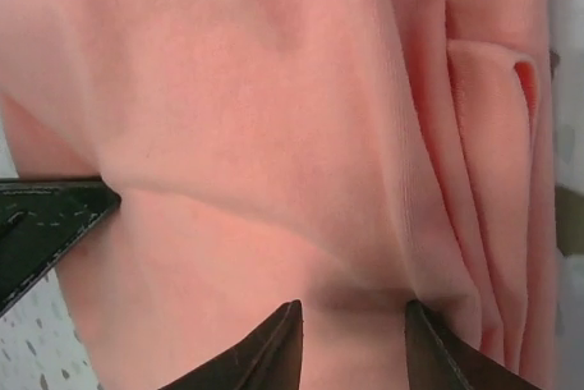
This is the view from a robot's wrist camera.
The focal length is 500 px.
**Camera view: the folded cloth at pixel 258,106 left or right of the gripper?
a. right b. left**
b.

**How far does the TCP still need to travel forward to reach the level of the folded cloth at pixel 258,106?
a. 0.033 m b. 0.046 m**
b.

